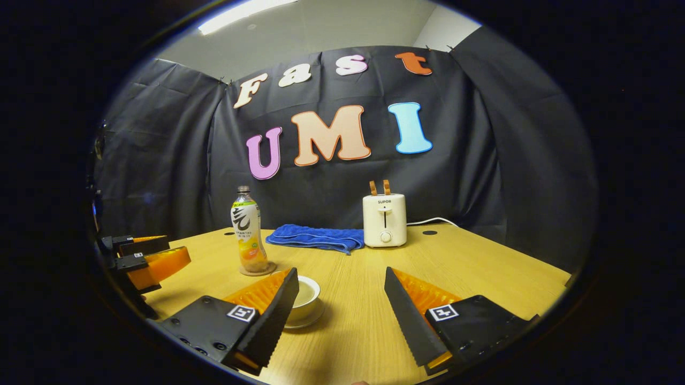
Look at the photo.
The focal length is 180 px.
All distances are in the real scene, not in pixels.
Distance (pixel <209, 138>, pixel <482, 198>): 1.863 m
Distance (pixel <425, 150>, pixel <441, 186>): 0.198 m
Distance (pixel <280, 305>, pixel <350, 223>): 0.764 m
